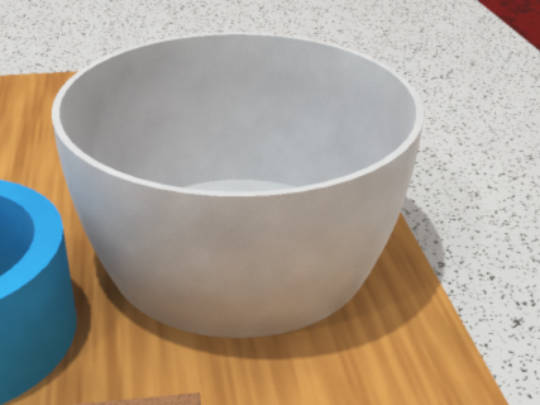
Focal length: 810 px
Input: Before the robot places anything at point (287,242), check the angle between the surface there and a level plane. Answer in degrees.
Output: approx. 84°
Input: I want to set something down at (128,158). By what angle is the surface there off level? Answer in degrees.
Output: approx. 76°
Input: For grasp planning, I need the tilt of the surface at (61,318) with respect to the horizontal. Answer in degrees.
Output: approx. 90°
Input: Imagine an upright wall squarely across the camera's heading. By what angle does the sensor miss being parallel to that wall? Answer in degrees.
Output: approx. 33°
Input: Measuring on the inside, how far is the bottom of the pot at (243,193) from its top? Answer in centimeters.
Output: approx. 7.8 cm
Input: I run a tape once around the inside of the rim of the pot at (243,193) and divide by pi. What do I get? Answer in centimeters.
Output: approx. 15.3 cm
